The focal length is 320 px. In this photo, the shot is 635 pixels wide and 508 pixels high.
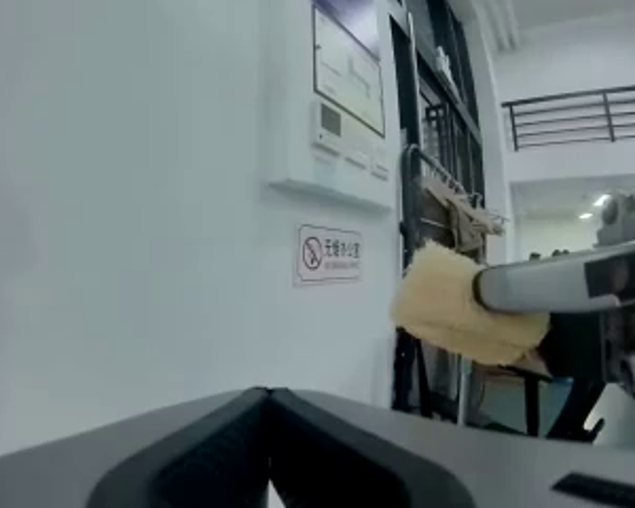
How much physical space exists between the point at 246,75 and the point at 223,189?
0.669ft

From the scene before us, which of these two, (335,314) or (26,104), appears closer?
(26,104)

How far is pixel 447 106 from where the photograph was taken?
273.2cm

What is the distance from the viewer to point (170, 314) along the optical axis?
0.38 metres

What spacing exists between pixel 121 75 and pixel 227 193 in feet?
0.71

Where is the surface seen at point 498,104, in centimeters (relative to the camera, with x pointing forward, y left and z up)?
(470.0, -300.7, 234.2)

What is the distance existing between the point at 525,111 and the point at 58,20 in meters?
6.84

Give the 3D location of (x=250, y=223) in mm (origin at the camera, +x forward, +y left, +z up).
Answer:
(491, 104, 48)

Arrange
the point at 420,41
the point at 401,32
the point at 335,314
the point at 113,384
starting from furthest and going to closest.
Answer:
the point at 420,41 > the point at 401,32 > the point at 335,314 > the point at 113,384

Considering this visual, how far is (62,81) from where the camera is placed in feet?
0.80

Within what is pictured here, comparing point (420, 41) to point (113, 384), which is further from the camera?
point (420, 41)

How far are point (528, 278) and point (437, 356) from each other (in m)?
0.89

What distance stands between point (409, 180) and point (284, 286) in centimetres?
53.4

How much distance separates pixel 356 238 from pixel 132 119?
553 mm

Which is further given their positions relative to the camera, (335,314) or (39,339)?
(335,314)

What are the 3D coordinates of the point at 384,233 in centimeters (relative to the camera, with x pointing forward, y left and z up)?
(86.6, -18.0, 5.3)

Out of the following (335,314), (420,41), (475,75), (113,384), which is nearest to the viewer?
(113,384)

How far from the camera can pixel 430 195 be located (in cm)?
109.9

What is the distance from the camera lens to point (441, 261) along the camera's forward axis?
0.20 metres

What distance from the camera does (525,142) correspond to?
518.5cm

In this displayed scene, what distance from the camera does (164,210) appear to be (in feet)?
1.19

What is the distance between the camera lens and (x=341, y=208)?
709 mm

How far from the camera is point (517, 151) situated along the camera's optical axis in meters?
5.15
